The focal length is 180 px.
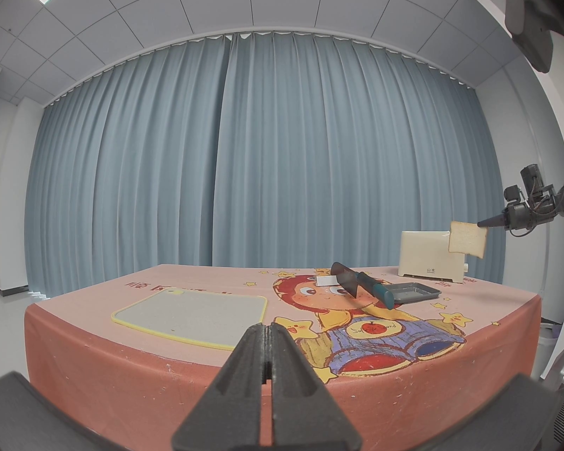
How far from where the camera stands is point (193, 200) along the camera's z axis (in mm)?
1194

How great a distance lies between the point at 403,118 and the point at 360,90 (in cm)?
44.5

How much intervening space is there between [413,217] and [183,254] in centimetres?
178.2

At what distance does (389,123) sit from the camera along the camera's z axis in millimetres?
1333

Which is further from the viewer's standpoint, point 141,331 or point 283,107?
point 283,107

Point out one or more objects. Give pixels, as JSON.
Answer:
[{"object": "bread", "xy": [467, 238]}]

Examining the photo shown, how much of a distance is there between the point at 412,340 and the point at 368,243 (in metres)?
1.201

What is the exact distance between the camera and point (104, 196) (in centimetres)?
115.4

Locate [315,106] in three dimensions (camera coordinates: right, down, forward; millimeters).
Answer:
(280, -936, 1308)

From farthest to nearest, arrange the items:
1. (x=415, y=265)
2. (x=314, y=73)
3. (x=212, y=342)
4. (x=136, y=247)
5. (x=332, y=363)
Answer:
1. (x=314, y=73)
2. (x=136, y=247)
3. (x=415, y=265)
4. (x=212, y=342)
5. (x=332, y=363)

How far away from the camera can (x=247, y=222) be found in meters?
1.228

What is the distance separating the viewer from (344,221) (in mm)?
1287

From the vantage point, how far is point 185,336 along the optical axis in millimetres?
207

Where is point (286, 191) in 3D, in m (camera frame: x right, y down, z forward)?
(0.030, -0.232, 1.262)

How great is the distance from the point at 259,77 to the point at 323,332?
5.758 feet

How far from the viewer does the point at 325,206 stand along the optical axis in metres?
1.269

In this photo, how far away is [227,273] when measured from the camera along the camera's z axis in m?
0.613

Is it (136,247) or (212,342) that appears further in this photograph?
(136,247)
